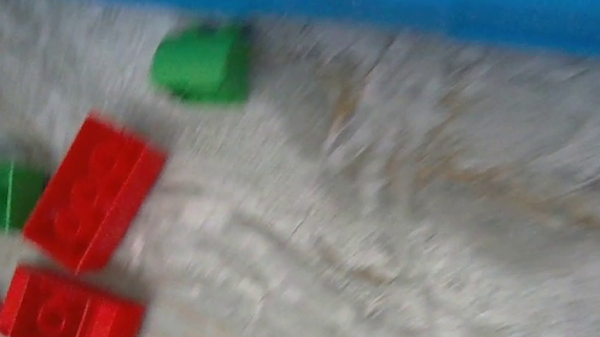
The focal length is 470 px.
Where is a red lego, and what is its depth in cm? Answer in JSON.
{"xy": [71, 320], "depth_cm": 20.8}
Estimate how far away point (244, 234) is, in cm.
22.2
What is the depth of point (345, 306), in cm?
21.8
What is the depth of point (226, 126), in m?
0.22
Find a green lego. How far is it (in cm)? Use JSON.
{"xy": [201, 64], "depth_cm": 19.3}
